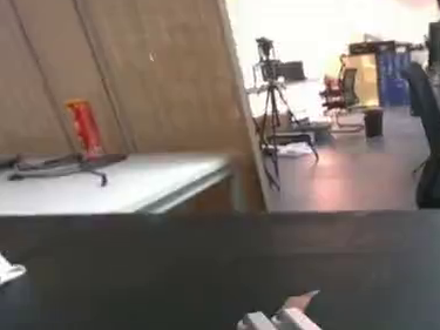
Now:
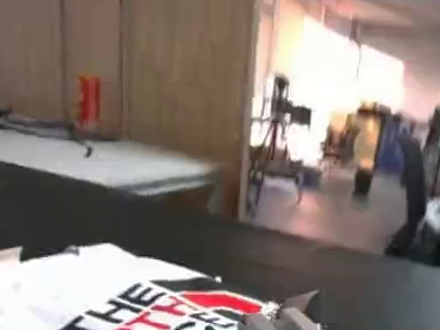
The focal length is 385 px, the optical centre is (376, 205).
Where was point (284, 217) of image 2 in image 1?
[307, 181]
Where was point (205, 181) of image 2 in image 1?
[224, 173]
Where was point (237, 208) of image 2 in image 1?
[261, 189]
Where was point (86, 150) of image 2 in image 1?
[100, 179]
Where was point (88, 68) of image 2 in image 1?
[74, 94]
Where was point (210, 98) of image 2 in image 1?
[199, 86]
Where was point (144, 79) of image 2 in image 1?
[130, 86]
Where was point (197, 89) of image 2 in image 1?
[184, 82]
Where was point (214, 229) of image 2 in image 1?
[247, 230]
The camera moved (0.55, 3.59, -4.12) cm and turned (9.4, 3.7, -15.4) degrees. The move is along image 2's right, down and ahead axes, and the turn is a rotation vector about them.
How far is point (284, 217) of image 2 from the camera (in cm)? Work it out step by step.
Same point in image 1: (307, 181)
Lens distortion: small
Without the rotation = (307, 181) rotated by (-9.4, -3.7, 15.4) degrees = (282, 223)
Parallax in y = 223 - 217 = 6 px, too small to triangulate
Depth by eye ≈ 342.9 cm
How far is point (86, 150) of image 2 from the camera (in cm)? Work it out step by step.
Same point in image 1: (100, 179)
Lens distortion: too large to triangulate
Depth by eye ≈ 113.3 cm
